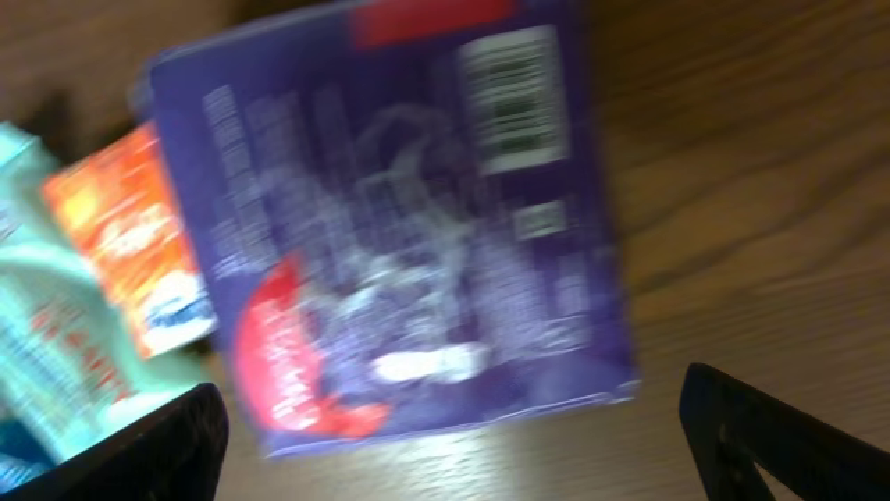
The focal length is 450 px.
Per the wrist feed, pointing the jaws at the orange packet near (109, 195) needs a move up.
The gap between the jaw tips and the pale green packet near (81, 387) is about 15 cm.
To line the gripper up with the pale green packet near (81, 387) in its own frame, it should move 13 cm to the left and 4 cm down.
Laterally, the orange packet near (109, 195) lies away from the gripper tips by 11 cm to the left.
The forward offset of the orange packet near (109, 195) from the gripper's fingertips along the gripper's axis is 7 cm.
